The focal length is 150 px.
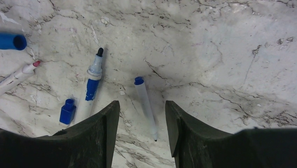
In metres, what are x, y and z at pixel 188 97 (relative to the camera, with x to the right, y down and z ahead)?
(0.040, 0.013, 0.157)

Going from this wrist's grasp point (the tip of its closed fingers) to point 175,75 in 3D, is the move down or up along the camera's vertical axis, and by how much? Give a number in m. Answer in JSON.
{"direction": "up", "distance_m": 0.028}

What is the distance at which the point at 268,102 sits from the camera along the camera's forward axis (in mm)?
148

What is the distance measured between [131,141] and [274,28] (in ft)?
0.620

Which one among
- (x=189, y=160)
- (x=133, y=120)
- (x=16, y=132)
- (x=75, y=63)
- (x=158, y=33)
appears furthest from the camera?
(x=16, y=132)

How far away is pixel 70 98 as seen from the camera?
179 mm

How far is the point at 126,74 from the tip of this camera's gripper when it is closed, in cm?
3.4

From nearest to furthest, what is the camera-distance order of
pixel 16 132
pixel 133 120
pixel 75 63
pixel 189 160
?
pixel 189 160
pixel 75 63
pixel 133 120
pixel 16 132

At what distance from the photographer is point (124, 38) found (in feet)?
0.450

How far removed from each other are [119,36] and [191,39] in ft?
0.210

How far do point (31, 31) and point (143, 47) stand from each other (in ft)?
0.366

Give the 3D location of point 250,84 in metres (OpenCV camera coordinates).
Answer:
(0.095, 0.000, 0.142)

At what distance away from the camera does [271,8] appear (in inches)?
4.41

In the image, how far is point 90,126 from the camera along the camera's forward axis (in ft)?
0.275

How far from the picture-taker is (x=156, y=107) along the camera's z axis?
0.169 metres

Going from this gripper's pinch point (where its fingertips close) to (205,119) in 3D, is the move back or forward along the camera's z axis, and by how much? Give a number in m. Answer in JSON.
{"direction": "forward", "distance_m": 0.019}

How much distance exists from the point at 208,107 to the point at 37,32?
18.7 centimetres

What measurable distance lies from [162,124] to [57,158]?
13.7 centimetres

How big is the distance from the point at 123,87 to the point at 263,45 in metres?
0.132

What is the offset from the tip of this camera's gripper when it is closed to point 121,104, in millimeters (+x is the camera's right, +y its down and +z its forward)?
(-25, 3, 24)

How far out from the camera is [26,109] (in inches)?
7.81

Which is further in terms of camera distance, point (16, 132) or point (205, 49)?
point (16, 132)

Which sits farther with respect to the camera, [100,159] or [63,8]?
[63,8]

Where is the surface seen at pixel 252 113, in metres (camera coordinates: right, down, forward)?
(0.106, 0.029, 0.156)

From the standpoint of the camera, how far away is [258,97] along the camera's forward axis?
147 mm

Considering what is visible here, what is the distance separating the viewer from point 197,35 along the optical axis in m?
0.128

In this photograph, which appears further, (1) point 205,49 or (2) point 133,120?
(2) point 133,120
